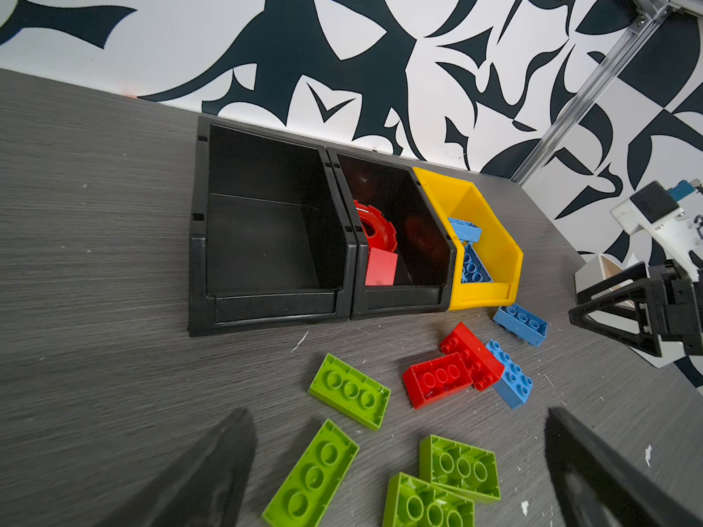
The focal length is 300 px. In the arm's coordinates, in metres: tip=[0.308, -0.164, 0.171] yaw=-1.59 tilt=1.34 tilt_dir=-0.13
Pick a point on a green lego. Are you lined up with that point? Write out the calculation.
Green lego: at (297, 507)
Going straight down, the gripper lands at: (288, 526)
Error right in the picture ≈ 0.003 m
Error up in the picture ≈ 0.008 m
Picture right, in the arm's axes = (cos(yaw), sin(yaw)) = (cos(-1.59), sin(-1.59)) = (-0.019, -1.000)
Picture up, in the arm's axes = (-sin(yaw), cos(yaw)) = (1.000, -0.019)
Move = error right × picture right + error up × picture up = 0.003 × (-0.019, -1.000) + 0.008 × (1.000, -0.019) = (0.008, -0.003) m
Goal = tip + move = (0.308, -0.164) + (0.008, -0.003) = (0.316, -0.167) m
Distance to move = √(0.008² + (-0.003)²) = 0.009 m
Lined up (within 0.02 m)? 0.009 < 0.02, so yes
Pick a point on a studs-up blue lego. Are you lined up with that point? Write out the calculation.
Studs-up blue lego: at (515, 384)
Going straight down, the gripper lands at: (288, 526)
Error right in the picture ≈ 0.215 m
Error up in the picture ≈ 0.123 m
Picture right, in the arm's axes = (cos(yaw), sin(yaw)) = (cos(-1.59), sin(-1.59)) = (-0.019, -1.000)
Picture up, in the arm's axes = (-sin(yaw), cos(yaw)) = (1.000, -0.019)
Move = error right × picture right + error up × picture up = 0.215 × (-0.019, -1.000) + 0.123 × (1.000, -0.019) = (0.119, -0.217) m
Goal = tip + move = (0.308, -0.164) + (0.119, -0.217) = (0.427, -0.381) m
Distance to move = √(0.119² + (-0.217)²) = 0.247 m
Lined up (within 0.02 m)? 0.247 ≥ 0.02, so no
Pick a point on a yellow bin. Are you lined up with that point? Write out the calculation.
Yellow bin: at (455, 196)
Going straight down, the gripper lands at: (288, 526)
Error right in the picture ≈ 0.156 m
Error up in the picture ≈ 0.382 m
Picture right, in the arm's axes = (cos(yaw), sin(yaw)) = (cos(-1.59), sin(-1.59)) = (-0.019, -1.000)
Picture up, in the arm's axes = (-sin(yaw), cos(yaw)) = (1.000, -0.019)
Move = error right × picture right + error up × picture up = 0.156 × (-0.019, -1.000) + 0.382 × (1.000, -0.019) = (0.379, -0.163) m
Goal = tip + move = (0.308, -0.164) + (0.379, -0.163) = (0.687, -0.327) m
Distance to move = √(0.379² + (-0.163)²) = 0.413 m
Lined up (within 0.02 m)? 0.413 ≥ 0.02, so no
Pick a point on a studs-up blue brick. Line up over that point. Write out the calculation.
Studs-up blue brick: at (515, 317)
Going straight down, the gripper lands at: (288, 526)
Error right in the picture ≈ 0.243 m
Error up in the picture ≈ 0.212 m
Picture right, in the arm's axes = (cos(yaw), sin(yaw)) = (cos(-1.59), sin(-1.59)) = (-0.019, -1.000)
Picture up, in the arm's axes = (-sin(yaw), cos(yaw)) = (1.000, -0.019)
Move = error right × picture right + error up × picture up = 0.243 × (-0.019, -1.000) + 0.212 × (1.000, -0.019) = (0.207, -0.247) m
Goal = tip + move = (0.308, -0.164) + (0.207, -0.247) = (0.515, -0.411) m
Distance to move = √(0.207² + (-0.247)²) = 0.322 m
Lined up already (within 0.02 m)? 0.322 ≥ 0.02, so no
